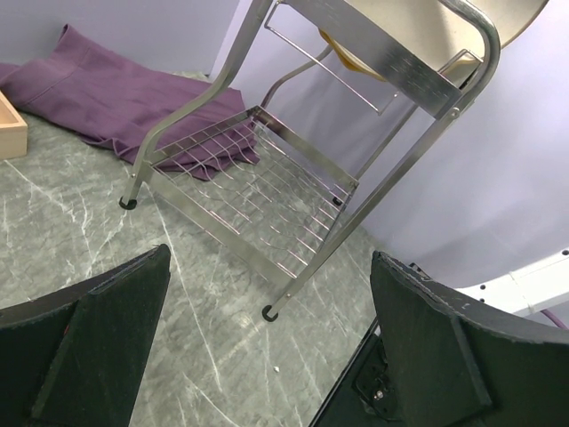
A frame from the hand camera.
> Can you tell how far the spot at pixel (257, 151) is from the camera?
760 mm
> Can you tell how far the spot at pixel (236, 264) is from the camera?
530 mm
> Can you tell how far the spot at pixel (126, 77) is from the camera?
647 mm
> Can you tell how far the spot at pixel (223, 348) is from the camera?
431 mm
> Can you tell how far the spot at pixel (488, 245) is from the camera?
702 mm
